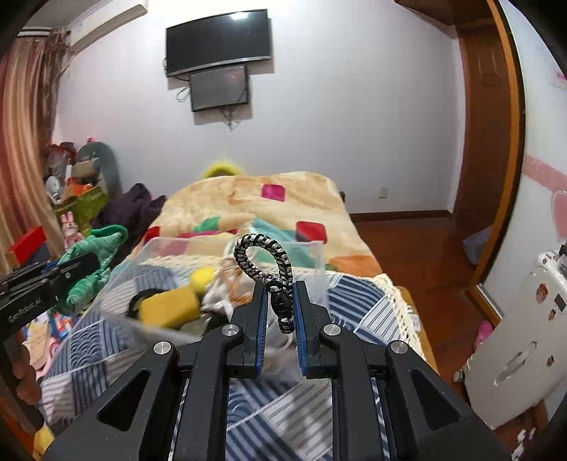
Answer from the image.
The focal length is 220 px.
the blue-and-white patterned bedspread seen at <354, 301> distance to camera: 26.0 centimeters
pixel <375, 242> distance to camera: 148.5 centimeters
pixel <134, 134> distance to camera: 129.1 centimeters
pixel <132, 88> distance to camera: 110.2 centimeters
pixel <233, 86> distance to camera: 114.9 centimeters
